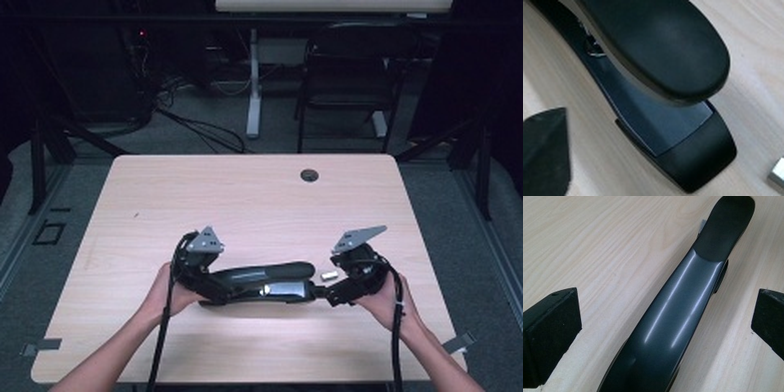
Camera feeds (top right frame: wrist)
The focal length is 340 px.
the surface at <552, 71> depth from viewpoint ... 9.2 in.
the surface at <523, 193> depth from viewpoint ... 2.7 in.
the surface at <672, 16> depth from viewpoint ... 4.8 in.
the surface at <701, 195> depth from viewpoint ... 7.5 in.
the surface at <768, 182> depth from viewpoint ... 7.5 in.
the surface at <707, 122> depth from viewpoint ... 7.7 in.
